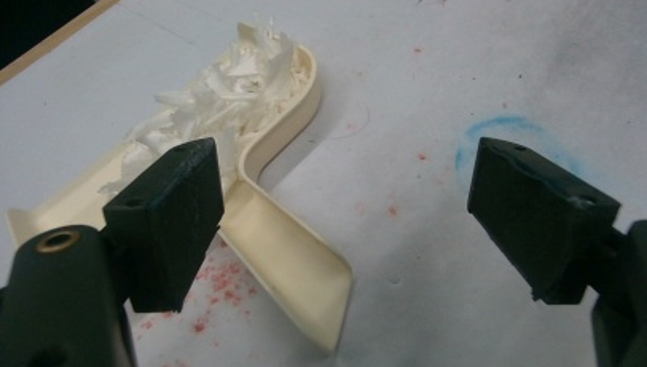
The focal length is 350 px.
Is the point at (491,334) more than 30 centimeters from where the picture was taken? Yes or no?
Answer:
no
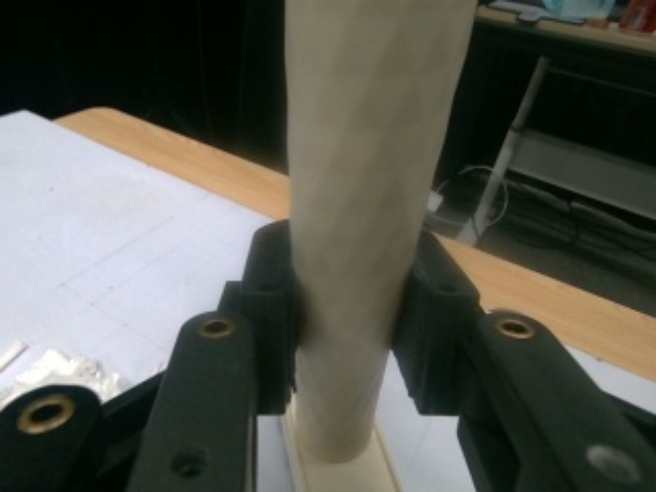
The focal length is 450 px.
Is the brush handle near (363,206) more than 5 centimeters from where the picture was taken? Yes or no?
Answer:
yes
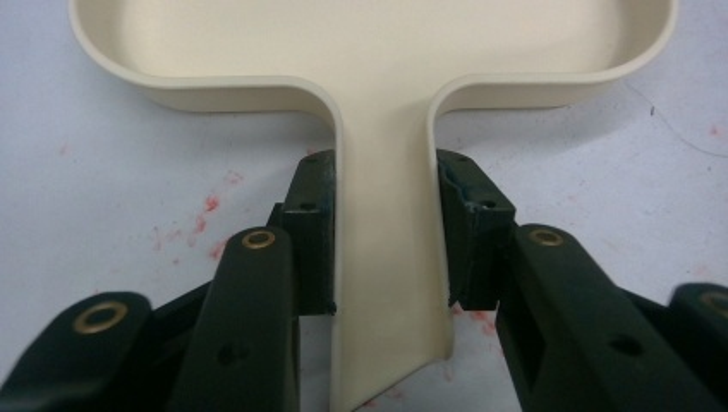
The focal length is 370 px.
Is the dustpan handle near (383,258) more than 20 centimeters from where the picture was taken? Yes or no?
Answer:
no
